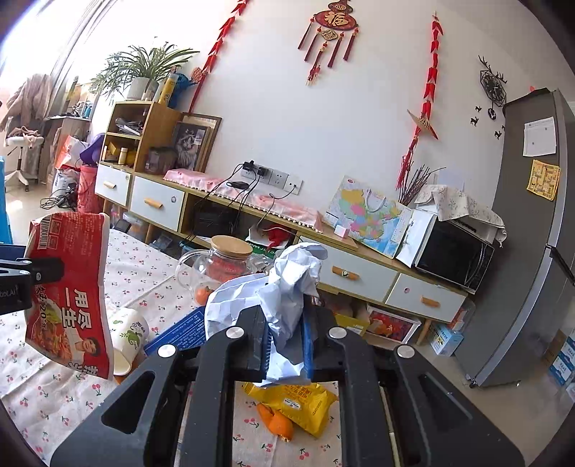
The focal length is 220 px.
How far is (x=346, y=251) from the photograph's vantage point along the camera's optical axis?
35.11 inches

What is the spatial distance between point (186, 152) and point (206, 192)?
0.431 meters

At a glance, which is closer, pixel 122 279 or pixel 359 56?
pixel 122 279

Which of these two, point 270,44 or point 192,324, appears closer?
point 192,324

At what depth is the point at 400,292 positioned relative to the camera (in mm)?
895

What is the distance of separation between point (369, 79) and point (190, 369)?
4.502ft

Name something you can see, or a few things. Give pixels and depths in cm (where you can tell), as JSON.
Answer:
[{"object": "fridge", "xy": [531, 234]}, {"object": "yellow packet", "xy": [298, 402], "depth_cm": 22.6}, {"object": "crumpled white paper wad", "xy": [283, 287], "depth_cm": 9.4}, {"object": "low cabinet", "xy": [359, 272], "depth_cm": 90.3}, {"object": "paper cup", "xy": [128, 334], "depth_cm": 18.2}, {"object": "orange peel", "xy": [276, 420], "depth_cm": 19.4}]

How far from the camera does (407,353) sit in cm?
6.1

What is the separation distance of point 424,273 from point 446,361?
0.579 m

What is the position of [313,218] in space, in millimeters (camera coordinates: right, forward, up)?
(112, 946, 67)

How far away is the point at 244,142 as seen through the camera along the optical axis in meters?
1.127

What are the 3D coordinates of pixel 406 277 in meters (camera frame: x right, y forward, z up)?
(0.530, 0.875, -0.189)

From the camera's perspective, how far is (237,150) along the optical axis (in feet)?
3.744

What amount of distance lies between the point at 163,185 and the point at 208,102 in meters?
0.589

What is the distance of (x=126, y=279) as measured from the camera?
350 mm

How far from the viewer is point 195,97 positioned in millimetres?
1081

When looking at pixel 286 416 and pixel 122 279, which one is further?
pixel 122 279

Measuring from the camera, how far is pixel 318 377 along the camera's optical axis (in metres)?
0.065
